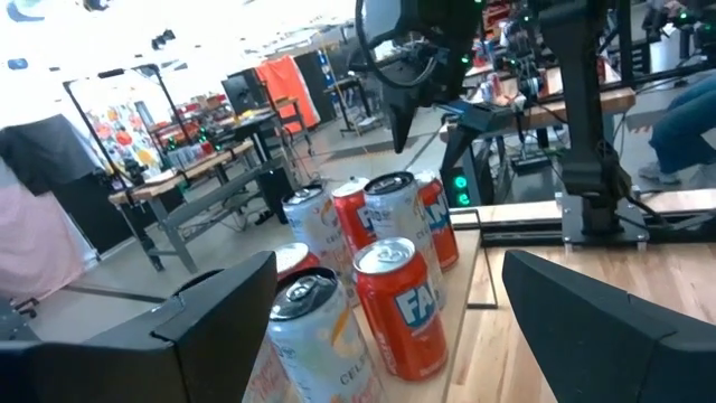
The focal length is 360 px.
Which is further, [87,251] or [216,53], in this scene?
[216,53]

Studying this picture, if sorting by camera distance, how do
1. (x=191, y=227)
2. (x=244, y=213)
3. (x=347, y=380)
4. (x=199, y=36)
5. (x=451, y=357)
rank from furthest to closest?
(x=199, y=36) > (x=244, y=213) > (x=191, y=227) > (x=451, y=357) > (x=347, y=380)

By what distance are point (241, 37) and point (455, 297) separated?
18.004 ft

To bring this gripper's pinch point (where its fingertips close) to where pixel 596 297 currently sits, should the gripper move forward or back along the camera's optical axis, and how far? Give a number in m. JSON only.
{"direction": "back", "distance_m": 0.036}

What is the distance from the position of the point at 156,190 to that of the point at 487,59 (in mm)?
2807

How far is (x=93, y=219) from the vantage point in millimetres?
3899

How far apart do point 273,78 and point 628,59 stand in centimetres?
409.5

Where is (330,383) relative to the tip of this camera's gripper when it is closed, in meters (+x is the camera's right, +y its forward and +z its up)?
(-0.029, 0.118, -0.093)

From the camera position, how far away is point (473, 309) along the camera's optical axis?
23.64 inches

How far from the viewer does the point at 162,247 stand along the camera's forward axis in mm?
3561

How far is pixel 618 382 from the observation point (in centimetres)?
6.6

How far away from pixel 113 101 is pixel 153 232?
4.949ft

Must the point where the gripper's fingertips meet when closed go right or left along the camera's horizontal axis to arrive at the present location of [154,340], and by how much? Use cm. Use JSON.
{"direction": "left", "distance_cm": 4.3}

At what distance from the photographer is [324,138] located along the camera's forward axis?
5.690m

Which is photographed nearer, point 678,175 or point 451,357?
point 451,357

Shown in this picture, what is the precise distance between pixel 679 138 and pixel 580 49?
1.784 metres

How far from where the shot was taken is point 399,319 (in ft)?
0.970

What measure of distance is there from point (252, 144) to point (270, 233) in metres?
0.935

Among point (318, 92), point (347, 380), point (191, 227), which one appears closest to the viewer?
point (347, 380)

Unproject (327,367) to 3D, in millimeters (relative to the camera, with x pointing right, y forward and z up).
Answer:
(-20, 223, -100)

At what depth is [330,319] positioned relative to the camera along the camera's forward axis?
0.218 meters

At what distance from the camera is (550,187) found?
97.27 inches

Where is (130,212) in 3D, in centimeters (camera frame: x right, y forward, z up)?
(-220.9, 345.4, -7.0)

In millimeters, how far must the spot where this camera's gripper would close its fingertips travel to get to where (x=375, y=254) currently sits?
204

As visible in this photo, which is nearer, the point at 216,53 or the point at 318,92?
the point at 216,53

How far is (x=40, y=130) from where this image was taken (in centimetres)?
339.3

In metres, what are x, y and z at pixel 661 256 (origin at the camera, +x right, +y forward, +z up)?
(0.482, 0.573, -0.083)
